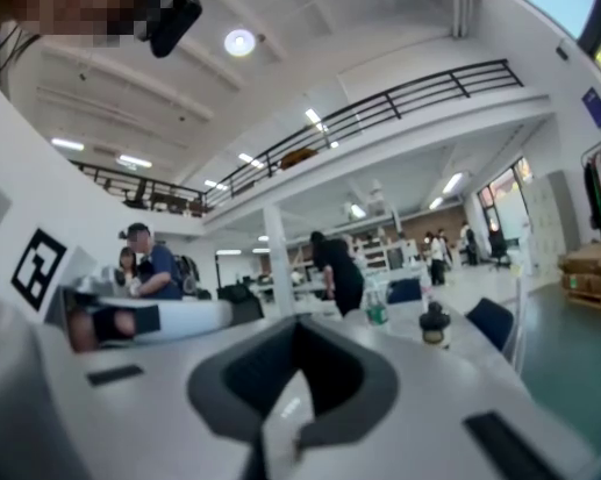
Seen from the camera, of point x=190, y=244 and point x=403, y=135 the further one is point x=190, y=244.
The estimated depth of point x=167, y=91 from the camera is 3.2 meters.
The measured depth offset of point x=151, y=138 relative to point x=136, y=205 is 1.1 meters.
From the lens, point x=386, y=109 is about 2.2 meters away.
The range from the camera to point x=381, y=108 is 2.4 meters.
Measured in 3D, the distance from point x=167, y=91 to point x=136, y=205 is 3.3 meters.
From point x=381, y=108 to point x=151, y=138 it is 7.2 meters.
